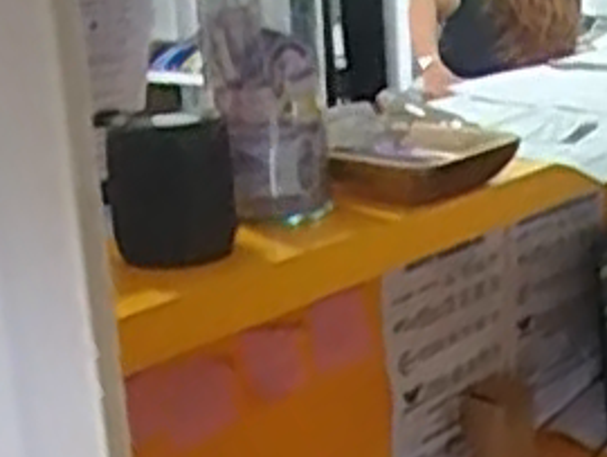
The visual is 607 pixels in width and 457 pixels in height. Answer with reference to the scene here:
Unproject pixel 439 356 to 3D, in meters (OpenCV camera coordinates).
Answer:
(0.140, 0.132, 1.316)

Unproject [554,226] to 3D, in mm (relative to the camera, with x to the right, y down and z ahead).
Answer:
(268, -2, 1370)

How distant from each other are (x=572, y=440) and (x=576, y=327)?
0.13 m

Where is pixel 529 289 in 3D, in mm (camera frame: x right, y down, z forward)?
(245, 66, 1387)

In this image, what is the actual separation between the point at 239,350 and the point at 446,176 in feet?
0.74

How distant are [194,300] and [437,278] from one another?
0.57m

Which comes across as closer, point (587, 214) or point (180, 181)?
point (180, 181)

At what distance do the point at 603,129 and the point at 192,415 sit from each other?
498 millimetres

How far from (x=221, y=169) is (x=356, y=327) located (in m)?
0.23

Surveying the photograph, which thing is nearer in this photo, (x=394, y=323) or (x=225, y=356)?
(x=225, y=356)

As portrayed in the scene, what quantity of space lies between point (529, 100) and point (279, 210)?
0.41 m

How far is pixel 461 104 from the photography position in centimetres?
118.2

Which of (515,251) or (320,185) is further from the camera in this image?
(515,251)

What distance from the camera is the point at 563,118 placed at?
1.25 meters

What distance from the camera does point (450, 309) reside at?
131.8 centimetres

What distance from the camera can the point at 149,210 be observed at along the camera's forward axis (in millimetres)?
948

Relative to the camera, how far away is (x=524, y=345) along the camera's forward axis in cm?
141.0

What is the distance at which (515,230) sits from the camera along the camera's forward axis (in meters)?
1.34

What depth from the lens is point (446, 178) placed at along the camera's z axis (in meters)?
1.00

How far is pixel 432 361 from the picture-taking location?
4.293 feet

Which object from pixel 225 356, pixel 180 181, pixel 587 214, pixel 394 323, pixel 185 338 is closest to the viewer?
pixel 185 338

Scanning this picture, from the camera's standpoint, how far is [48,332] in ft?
0.38

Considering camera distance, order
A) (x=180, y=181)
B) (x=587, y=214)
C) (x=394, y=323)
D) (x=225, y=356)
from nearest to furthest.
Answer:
(x=180, y=181)
(x=225, y=356)
(x=394, y=323)
(x=587, y=214)
